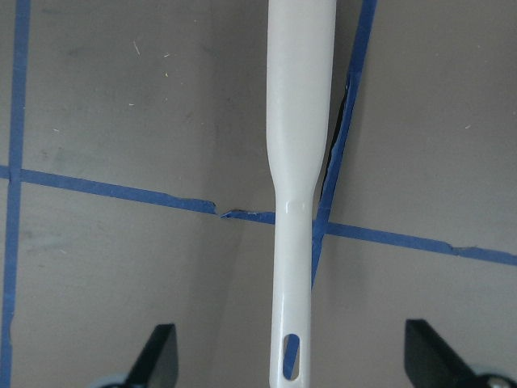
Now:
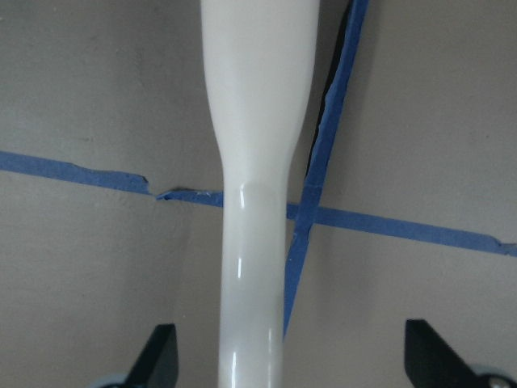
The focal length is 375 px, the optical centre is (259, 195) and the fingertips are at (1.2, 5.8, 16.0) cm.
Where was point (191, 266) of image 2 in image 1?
[241, 265]
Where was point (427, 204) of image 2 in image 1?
[401, 220]
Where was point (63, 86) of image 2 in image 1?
[167, 144]
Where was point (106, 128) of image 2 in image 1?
[191, 171]
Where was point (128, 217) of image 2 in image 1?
[200, 230]
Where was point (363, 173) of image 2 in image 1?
[357, 199]
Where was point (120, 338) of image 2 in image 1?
[187, 321]
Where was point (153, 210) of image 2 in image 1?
[218, 225]
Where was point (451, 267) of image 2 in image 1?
[420, 265]
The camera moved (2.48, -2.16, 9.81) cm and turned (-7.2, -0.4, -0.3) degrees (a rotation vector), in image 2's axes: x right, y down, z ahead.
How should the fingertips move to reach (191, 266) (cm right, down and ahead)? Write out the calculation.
Match in image 1: (241, 265)
Lens distortion: small
Corrected for the turn = (241, 265) rotated by (7.2, 0.4, 0.3) degrees = (244, 217)
Parallax in x = 244 − 191 = 53 px
Pixels from centre = 244 − 259 = -15 px
Depth = (focal length × move right − pixels from centre × move ahead) / parallax = (375 × 2.48 − (-15) × 9.81) / 53 = (930 − (-147.15)) / 53 = 1077.15 / 53 = 20.3 cm
Right of the camera = (x − centre x) × depth / focal length = (191 − 259) × 20.3 / 375 = -3.7 cm
Down from the camera = (y − centre y) × depth / focal length = (266 − 195) × 20.3 / 375 = 3.8 cm
From the fingertips = (right, down, depth) − fingertips = (-3.7, 3.8, 20.3) − (1.2, 5.8, 16.0) = (-4.9, -2.0, 4.3) cm
If I closed now, would that point be between the fingertips? no
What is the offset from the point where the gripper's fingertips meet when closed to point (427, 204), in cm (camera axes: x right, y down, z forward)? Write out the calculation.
Match in image 1: (401, 220)
Lens distortion: small
Corrected for the turn = (401, 220) rotated by (7.2, 0.4, 0.3) degrees = (404, 174)
Parallax in y = 174 − 204 = -30 px
Pixels from centre = 174 − 195 = -21 px
Depth = (focal length × move down − pixels from centre × move ahead) / parallax = (375 × (-2.16) − (-21) × 9.81) / (-30) = (-810 − (-206.01)) / (-30) = -603.99 / (-30) = 20.1 cm
Right of the camera = (x − centre x) × depth / focal length = (427 − 259) × 20.1 / 375 = 9.0 cm
Down from the camera = (y − centre y) × depth / focal length = (204 − 195) × 20.1 / 375 = 0.5 cm
From the fingertips = (right, down, depth) − fingertips = (9.0, 0.5, 20.1) − (1.2, 5.8, 16.0) = (7.8, -5.3, 4.1) cm
If I closed now, would that point be between the fingertips? no
